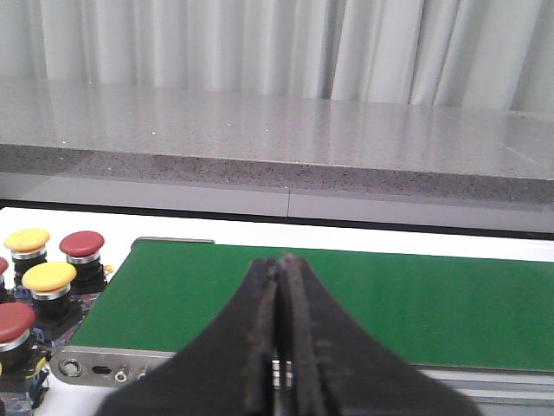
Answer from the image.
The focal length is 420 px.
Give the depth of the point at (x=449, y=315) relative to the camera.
Approximately 330 millimeters.
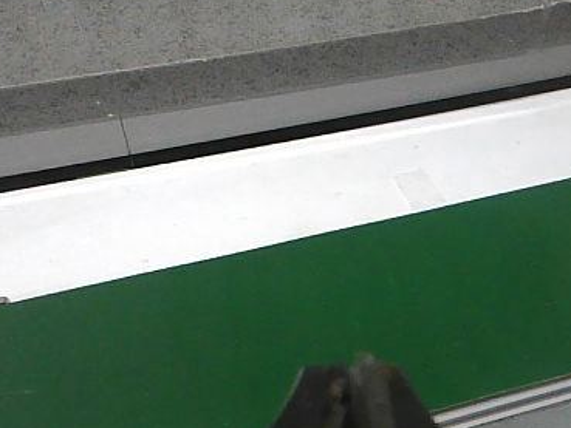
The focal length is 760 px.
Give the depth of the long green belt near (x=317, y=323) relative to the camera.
Approximately 433 millimeters.
